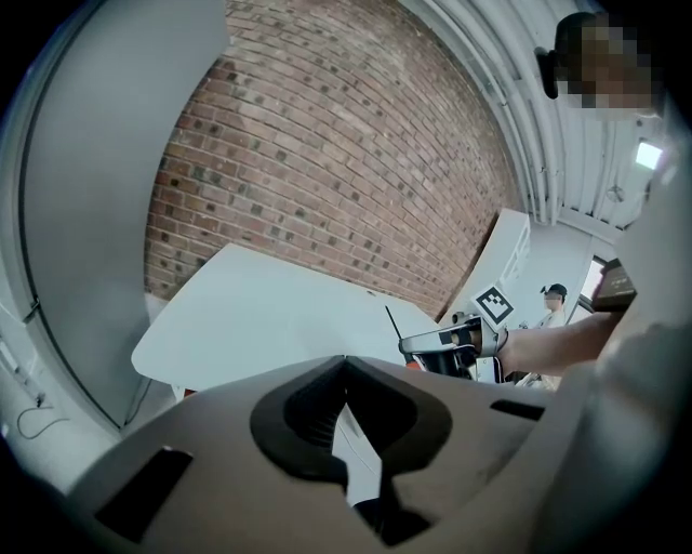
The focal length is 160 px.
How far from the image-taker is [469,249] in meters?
1.264

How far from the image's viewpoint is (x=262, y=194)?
0.578 metres

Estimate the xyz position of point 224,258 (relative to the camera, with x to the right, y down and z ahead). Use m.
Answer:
(-0.412, -0.066, 0.480)

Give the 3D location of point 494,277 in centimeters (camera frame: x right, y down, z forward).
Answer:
(130.1, 0.2, 113.1)

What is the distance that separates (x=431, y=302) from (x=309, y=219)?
1.253 m

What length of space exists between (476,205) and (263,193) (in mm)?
1507

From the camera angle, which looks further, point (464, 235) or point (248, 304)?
point (464, 235)

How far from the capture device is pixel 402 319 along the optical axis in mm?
775

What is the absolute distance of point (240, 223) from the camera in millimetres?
592

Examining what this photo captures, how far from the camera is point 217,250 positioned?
59.8 centimetres

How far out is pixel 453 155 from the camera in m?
0.796

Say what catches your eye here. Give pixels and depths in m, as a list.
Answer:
- brick wall (323, 142): 0.566 m

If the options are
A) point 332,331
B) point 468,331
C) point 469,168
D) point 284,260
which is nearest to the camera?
point 468,331

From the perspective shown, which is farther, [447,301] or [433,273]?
[447,301]

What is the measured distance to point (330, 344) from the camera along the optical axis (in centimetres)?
38.1

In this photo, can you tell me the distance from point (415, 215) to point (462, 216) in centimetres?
50.9

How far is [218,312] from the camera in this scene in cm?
28.6

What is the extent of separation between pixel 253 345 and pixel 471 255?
176.7 centimetres
